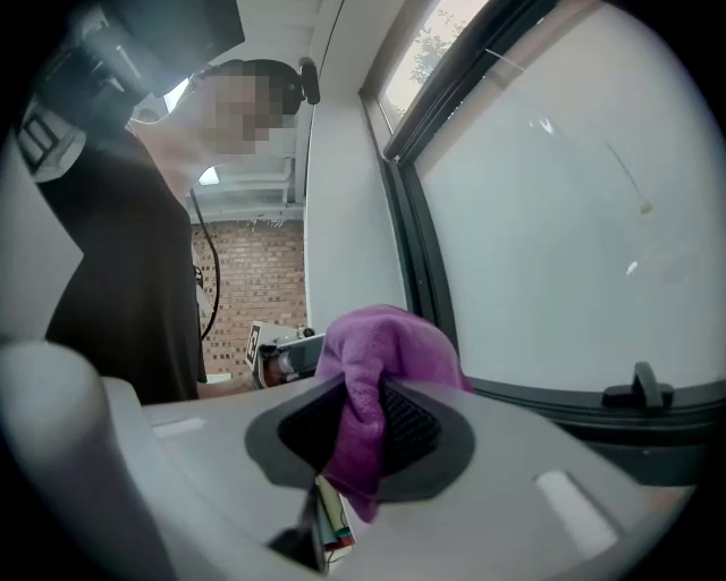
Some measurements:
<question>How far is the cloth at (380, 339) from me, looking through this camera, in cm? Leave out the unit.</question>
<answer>9.9</answer>
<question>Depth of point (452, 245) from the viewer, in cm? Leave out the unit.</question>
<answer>44.8</answer>
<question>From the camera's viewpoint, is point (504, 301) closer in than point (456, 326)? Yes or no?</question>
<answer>Yes.</answer>
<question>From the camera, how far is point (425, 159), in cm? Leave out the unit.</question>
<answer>49.7</answer>
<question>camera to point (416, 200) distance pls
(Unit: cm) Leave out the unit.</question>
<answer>50.8</answer>
